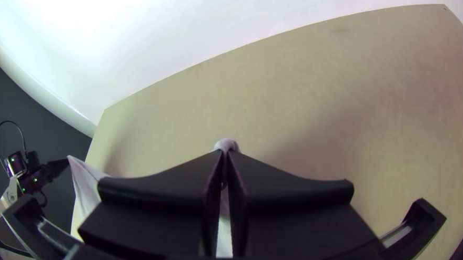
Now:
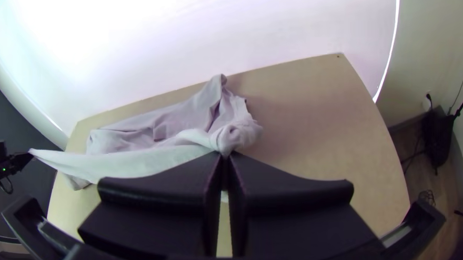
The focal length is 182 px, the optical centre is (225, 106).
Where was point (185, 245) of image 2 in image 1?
on the gripper
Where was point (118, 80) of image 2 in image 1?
[148, 43]
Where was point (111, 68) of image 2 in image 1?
[136, 27]
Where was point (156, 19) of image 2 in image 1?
out of view
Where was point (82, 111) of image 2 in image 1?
[108, 95]
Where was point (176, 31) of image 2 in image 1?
out of view
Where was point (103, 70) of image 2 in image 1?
[125, 32]
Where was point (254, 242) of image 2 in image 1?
on the gripper
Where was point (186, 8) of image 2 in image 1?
out of view
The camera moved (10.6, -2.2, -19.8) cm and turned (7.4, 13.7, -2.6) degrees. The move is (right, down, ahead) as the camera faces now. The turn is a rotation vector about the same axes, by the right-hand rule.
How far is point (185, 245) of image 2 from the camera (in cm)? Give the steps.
Match in image 1: it moves with the camera, so can't triangulate
Estimated depth ≈ 2.8 cm
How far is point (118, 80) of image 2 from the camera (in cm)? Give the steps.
Match in image 1: (148, 43)
Lens distortion: too large to triangulate
Estimated depth ≈ 55.3 cm
